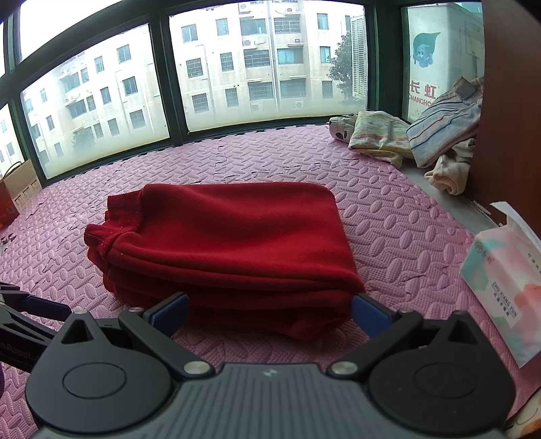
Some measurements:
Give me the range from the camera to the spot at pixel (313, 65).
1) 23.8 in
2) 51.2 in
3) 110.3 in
1
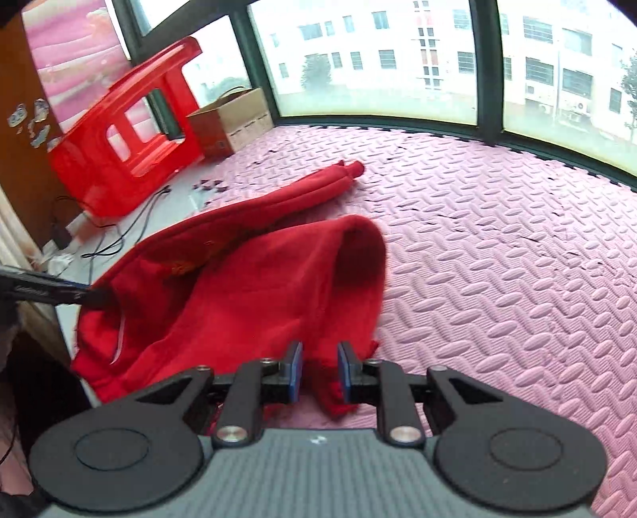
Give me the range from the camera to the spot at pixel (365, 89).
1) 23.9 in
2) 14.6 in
1
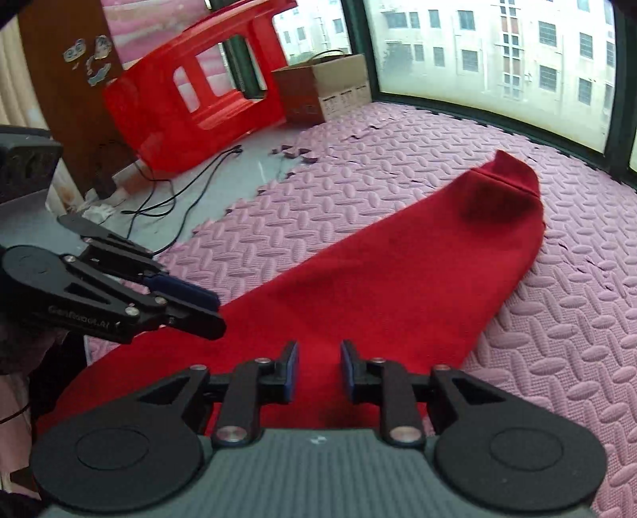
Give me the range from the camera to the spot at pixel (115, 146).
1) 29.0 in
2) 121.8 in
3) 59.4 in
1
